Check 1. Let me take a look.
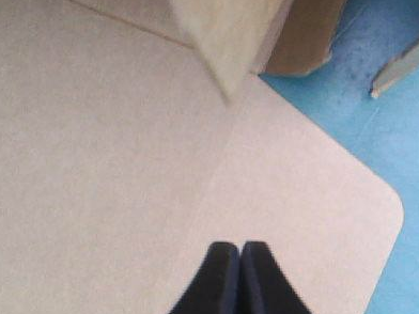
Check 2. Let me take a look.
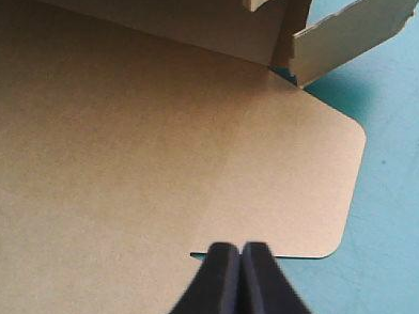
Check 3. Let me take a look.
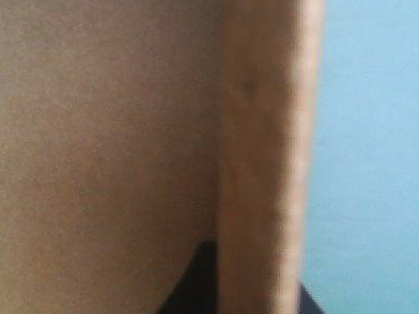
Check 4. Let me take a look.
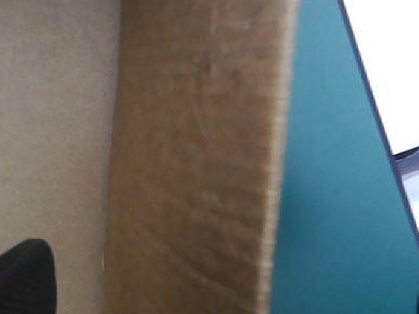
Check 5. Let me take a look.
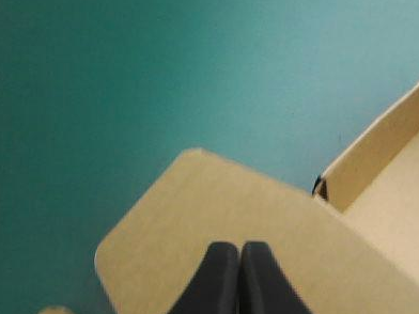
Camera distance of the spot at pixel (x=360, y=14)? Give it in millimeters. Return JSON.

{"estimate_mm": 455}

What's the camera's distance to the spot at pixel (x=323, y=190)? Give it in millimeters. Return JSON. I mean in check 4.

{"estimate_mm": 231}

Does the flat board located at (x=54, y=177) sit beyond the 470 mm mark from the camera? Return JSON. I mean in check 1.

{"estimate": false}

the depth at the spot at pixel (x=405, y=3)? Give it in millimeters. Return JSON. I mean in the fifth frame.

{"estimate_mm": 459}

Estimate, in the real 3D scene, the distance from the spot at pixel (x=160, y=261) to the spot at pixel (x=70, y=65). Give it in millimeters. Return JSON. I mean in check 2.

{"estimate_mm": 195}

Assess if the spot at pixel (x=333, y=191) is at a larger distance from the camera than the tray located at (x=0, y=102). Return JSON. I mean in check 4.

{"estimate": true}

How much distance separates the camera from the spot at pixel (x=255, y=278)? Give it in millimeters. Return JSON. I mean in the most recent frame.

{"estimate_mm": 100}

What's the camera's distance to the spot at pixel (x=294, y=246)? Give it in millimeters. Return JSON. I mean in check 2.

{"estimate_mm": 378}

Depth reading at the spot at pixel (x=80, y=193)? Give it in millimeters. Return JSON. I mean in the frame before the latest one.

{"estimate_mm": 202}

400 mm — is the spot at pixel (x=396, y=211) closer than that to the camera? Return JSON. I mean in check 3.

{"estimate": true}

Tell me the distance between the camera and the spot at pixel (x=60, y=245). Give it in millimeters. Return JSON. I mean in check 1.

{"estimate_mm": 305}

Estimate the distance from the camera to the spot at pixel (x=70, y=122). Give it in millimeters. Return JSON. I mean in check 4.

{"estimate_mm": 200}

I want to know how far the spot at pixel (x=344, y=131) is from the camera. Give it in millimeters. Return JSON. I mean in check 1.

{"estimate_mm": 277}

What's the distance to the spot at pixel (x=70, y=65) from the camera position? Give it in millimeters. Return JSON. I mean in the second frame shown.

{"estimate_mm": 461}

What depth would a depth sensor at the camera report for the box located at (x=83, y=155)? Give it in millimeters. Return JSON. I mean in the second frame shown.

{"estimate_mm": 416}

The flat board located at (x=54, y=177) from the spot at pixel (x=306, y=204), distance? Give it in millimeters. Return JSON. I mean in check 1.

{"estimate_mm": 143}

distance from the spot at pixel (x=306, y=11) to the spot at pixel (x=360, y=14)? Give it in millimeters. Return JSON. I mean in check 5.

{"estimate_mm": 48}

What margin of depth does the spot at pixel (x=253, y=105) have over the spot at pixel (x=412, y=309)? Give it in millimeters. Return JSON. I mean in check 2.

{"estimate_mm": 84}

